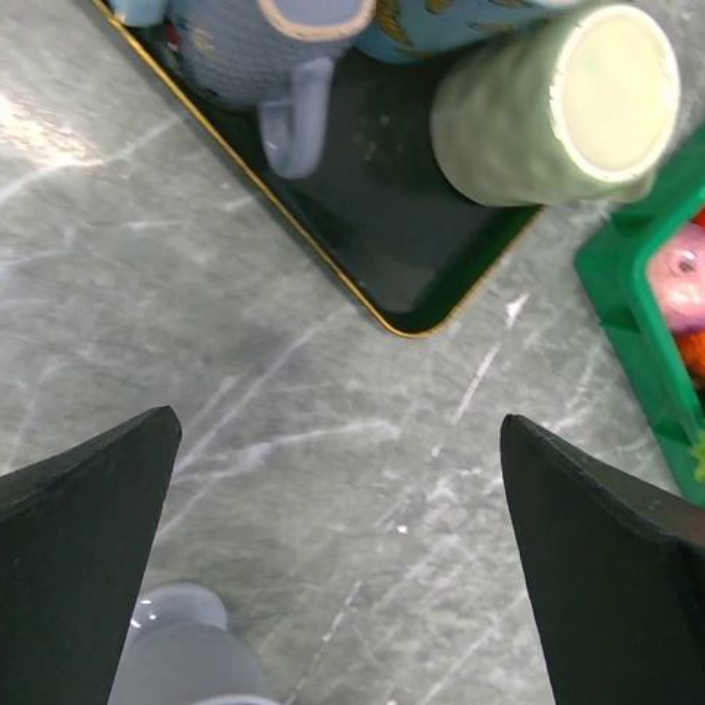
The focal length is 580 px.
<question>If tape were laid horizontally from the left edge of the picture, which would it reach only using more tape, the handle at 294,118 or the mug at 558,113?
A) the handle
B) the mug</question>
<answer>B) the mug</answer>
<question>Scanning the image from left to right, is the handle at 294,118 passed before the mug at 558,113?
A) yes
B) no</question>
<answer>A) yes</answer>
